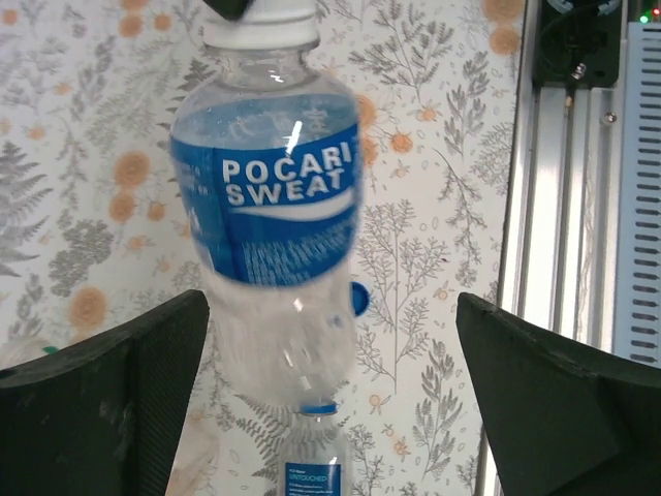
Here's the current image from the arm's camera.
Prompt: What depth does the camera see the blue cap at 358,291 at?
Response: Approx. 35.7 cm

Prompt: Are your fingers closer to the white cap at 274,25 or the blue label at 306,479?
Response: The white cap

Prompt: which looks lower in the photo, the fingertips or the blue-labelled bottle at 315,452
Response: The blue-labelled bottle at 315,452

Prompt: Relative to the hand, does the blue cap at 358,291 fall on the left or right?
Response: Right

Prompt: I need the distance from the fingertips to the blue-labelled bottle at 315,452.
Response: Approx. 22.3 cm

